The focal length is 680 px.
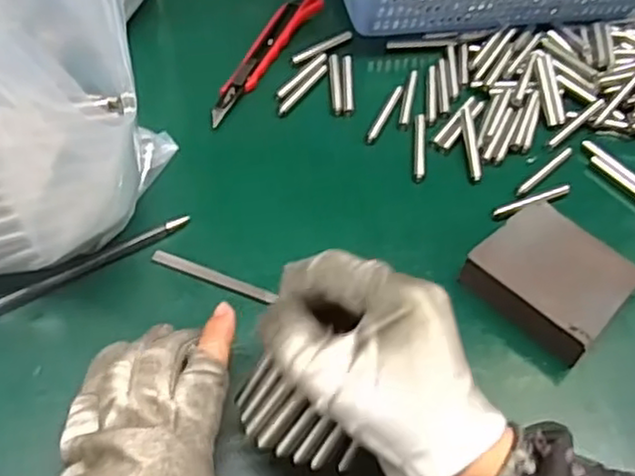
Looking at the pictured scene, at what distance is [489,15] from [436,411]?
1.257 feet

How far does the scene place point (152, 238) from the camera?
1.350 feet

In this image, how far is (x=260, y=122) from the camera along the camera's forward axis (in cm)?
48.1

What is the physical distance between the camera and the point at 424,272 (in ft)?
1.35

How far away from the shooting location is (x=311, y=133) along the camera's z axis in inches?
18.92

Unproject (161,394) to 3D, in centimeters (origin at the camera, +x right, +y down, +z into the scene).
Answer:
(-7.0, 7.0, 30.7)

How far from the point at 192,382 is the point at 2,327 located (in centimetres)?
13.3

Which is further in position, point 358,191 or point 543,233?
point 358,191

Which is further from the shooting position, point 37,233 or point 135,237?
point 135,237

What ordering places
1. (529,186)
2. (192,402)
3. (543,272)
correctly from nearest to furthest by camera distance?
(192,402) → (543,272) → (529,186)

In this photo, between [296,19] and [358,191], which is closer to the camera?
[358,191]

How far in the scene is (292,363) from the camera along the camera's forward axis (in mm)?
278

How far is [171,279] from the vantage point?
1.312ft

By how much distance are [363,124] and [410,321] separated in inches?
9.25

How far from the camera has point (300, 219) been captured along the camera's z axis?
0.44m

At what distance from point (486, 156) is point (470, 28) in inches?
5.31

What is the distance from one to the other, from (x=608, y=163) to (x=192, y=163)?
0.937 feet

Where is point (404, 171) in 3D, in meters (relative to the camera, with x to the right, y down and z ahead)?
(0.059, -0.045, 0.463)

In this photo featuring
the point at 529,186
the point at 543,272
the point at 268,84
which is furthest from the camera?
the point at 268,84

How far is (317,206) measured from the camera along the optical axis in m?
0.45

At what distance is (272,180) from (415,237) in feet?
0.34

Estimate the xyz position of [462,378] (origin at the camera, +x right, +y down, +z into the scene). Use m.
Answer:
(0.060, 0.058, 0.283)

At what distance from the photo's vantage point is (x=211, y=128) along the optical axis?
18.64 inches
